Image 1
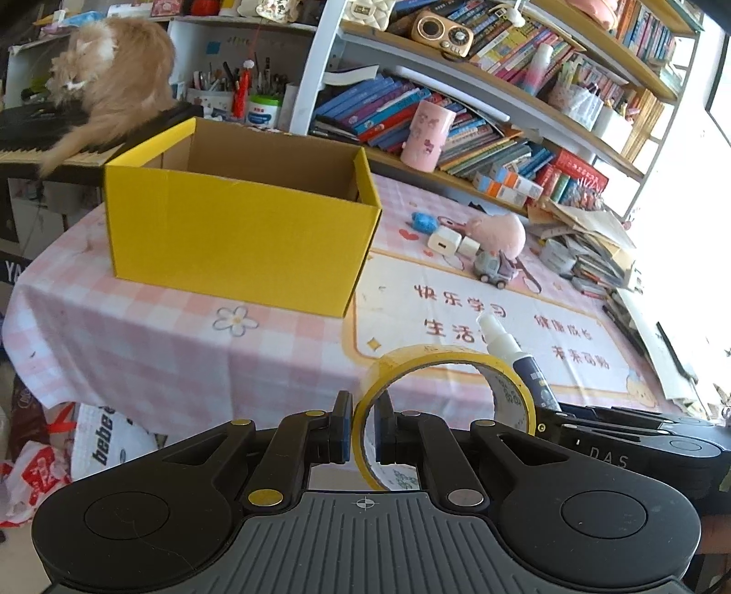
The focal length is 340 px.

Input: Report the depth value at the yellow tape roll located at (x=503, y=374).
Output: About 13.4 cm
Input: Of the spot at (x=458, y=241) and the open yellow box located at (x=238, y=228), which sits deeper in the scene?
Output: The spot at (x=458, y=241)
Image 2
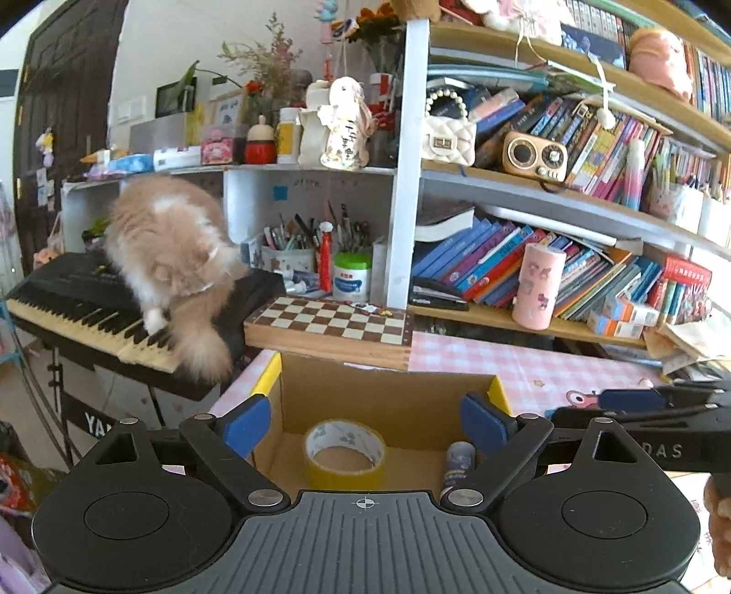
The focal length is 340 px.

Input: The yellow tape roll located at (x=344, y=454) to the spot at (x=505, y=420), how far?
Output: About 30.7 cm
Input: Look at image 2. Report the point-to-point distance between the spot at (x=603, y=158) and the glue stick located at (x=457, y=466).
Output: About 67.8 cm
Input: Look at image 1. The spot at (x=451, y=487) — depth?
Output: About 6.1 cm
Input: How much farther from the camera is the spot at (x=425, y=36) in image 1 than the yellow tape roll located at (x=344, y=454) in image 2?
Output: 17.1 cm
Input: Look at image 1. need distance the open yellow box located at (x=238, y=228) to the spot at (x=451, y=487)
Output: About 24.7 cm
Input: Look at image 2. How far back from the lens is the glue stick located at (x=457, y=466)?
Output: About 32.7 cm
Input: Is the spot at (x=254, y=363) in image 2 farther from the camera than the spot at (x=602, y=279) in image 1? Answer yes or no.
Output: No
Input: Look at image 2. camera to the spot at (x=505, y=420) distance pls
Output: About 10.1 cm
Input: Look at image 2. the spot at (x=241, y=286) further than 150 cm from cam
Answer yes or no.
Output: No
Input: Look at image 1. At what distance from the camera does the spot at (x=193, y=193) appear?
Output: About 22.6 cm
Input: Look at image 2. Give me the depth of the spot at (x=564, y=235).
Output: About 63.3 cm
